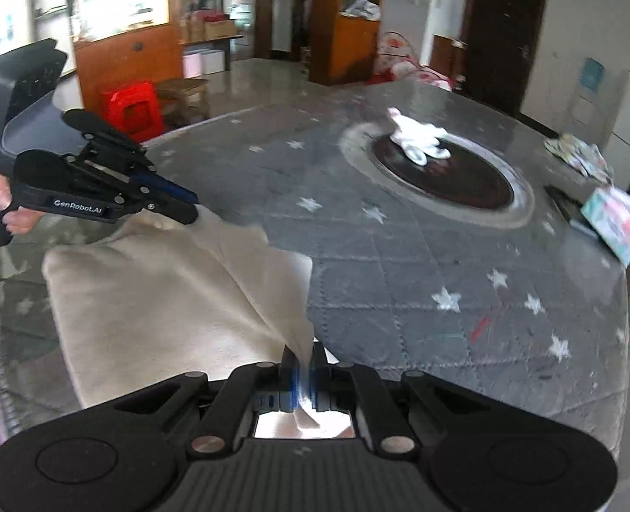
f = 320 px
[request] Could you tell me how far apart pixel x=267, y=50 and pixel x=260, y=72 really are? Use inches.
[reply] about 35.9 in
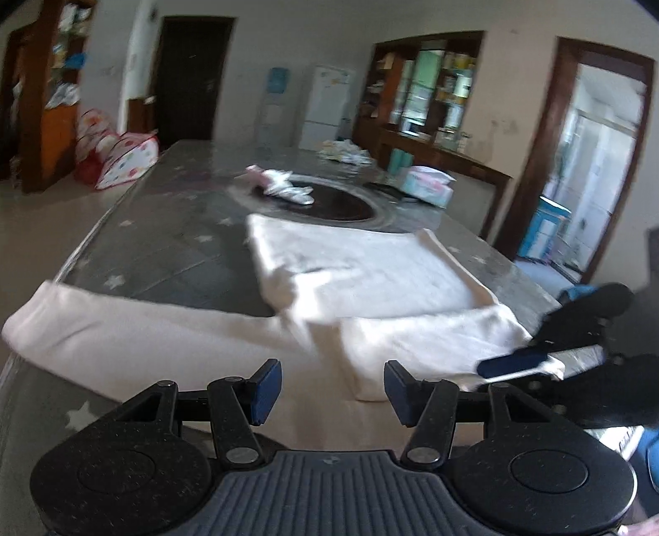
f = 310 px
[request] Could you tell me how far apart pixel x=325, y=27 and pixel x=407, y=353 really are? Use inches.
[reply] about 185.7 in
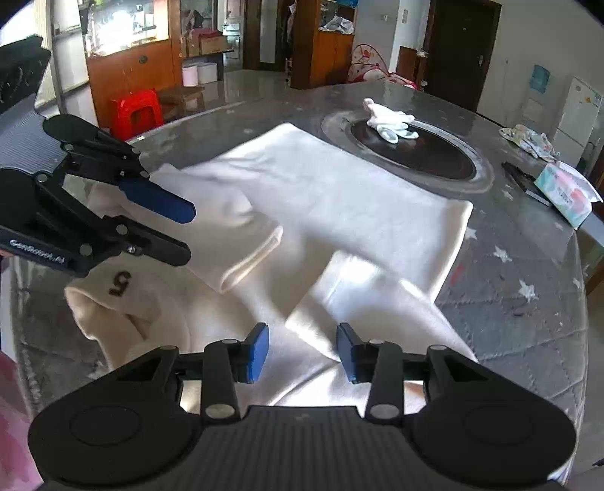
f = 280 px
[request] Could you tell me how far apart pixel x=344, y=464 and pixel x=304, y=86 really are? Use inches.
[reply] about 142.4 in
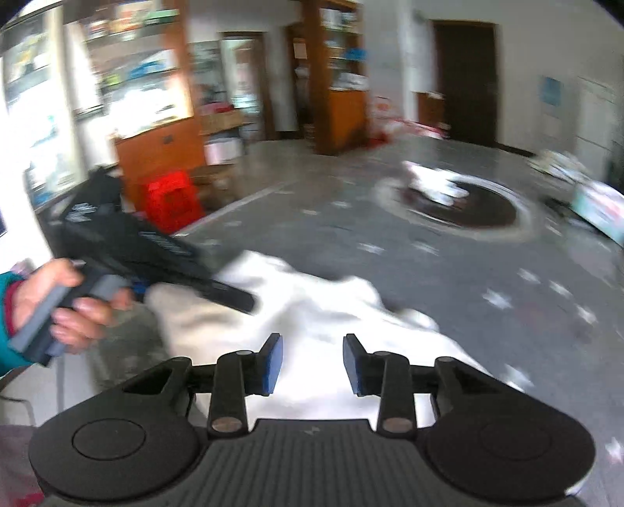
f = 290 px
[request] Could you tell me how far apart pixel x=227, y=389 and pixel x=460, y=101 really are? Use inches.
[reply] about 184.7 in
